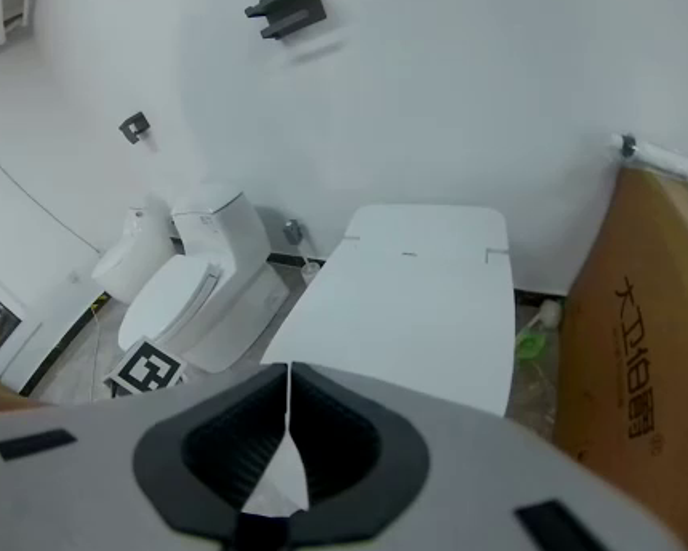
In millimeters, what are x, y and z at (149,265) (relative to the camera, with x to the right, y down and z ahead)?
(-1327, -43, 1320)

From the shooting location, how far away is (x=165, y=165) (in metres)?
1.10

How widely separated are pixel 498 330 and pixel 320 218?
2.493 ft

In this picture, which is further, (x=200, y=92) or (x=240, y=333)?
(x=240, y=333)

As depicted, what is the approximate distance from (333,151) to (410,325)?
0.58 metres

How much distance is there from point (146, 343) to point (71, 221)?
237.7 cm

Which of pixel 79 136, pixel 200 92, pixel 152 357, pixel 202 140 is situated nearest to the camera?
pixel 152 357

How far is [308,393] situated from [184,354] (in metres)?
1.02

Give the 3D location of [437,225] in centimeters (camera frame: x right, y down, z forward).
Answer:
(23.8, -12.2, 60.1)

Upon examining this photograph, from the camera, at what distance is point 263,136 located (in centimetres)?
76.3

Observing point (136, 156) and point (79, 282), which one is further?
point (79, 282)

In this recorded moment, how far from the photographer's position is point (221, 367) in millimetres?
990

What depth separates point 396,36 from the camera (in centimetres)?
41.7

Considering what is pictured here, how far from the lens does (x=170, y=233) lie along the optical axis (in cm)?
171.4

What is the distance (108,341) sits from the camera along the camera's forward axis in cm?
126.7

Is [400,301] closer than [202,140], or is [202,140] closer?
[400,301]

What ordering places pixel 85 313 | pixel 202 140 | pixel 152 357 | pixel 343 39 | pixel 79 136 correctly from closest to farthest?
pixel 152 357
pixel 343 39
pixel 202 140
pixel 79 136
pixel 85 313

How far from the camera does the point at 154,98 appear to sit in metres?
0.73

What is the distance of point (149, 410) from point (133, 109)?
5.297 feet

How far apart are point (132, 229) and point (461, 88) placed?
6.404ft

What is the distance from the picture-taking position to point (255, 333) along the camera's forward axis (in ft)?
3.55

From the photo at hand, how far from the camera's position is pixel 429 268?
53.2cm

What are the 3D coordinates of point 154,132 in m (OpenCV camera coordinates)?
(-1.009, -0.783, 0.911)
